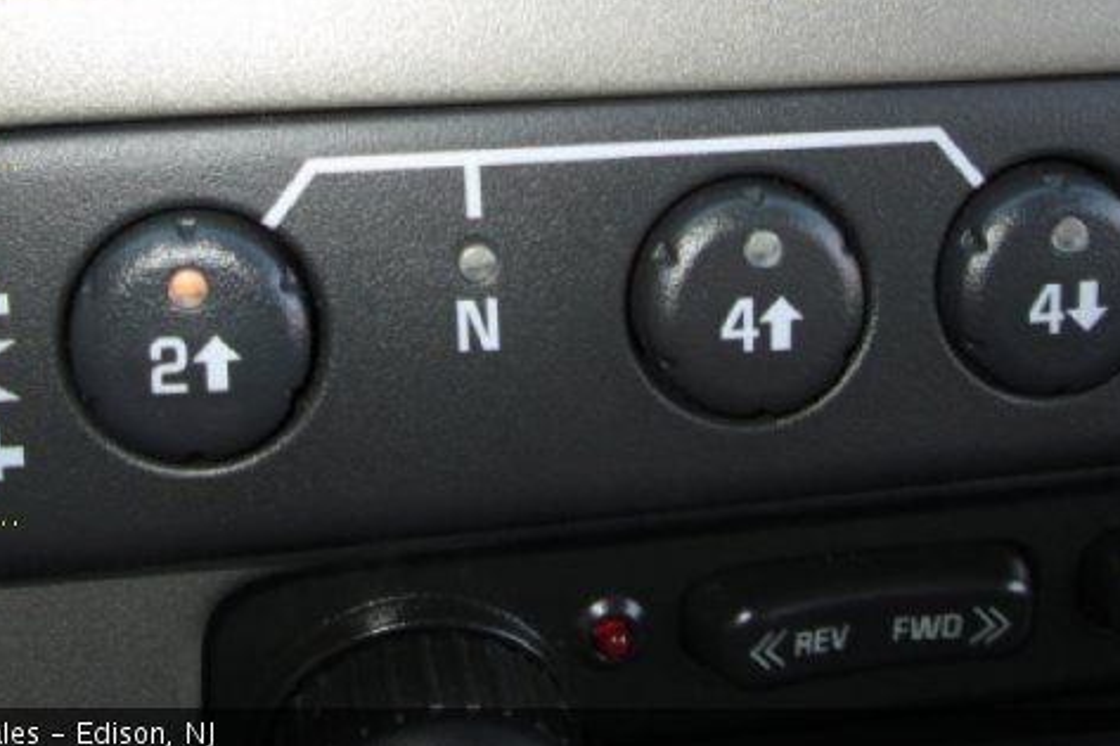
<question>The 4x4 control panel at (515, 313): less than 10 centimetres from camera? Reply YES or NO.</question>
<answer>NO</answer>
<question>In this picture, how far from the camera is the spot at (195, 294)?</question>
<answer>About 18.5 centimetres.</answer>
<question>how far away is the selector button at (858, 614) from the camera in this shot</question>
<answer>Roughly 20.3 centimetres.</answer>
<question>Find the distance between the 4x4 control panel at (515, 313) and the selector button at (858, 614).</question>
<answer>Estimated: 4.3 centimetres.</answer>
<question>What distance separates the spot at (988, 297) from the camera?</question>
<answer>Estimated at 19.4 centimetres.</answer>
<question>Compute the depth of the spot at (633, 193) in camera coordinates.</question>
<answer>Looks like 19.0 centimetres.</answer>
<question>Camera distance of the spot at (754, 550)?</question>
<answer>20.5 centimetres.</answer>
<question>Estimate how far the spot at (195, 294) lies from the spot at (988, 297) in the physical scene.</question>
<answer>My estimate is 6.6 centimetres.</answer>
